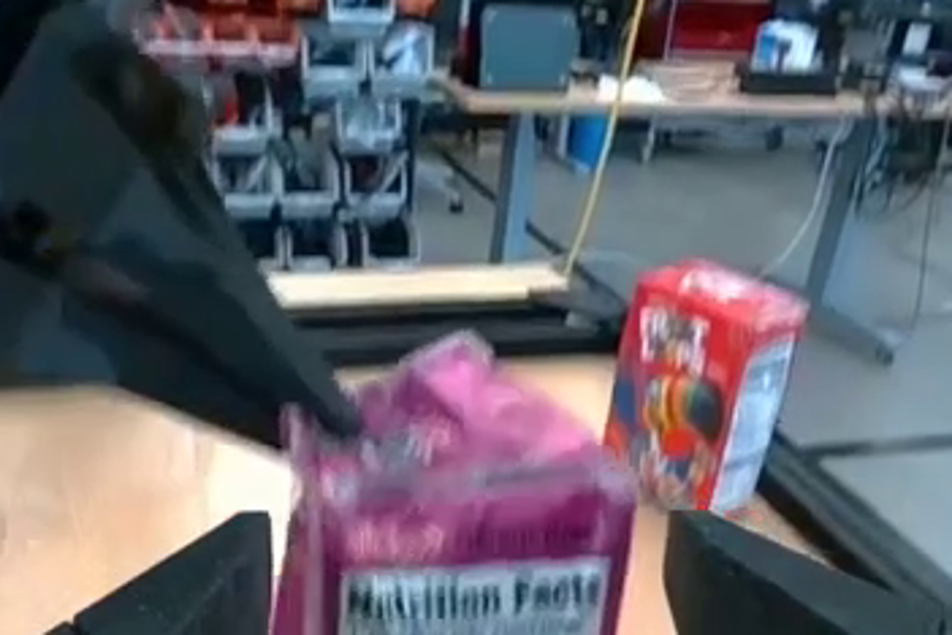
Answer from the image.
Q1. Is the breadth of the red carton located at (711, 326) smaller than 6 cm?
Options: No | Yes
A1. No

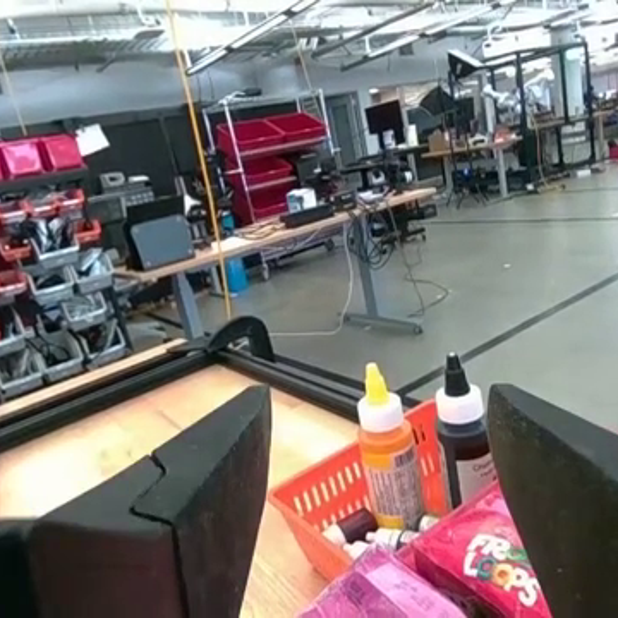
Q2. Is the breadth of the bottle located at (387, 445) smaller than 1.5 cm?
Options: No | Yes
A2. No

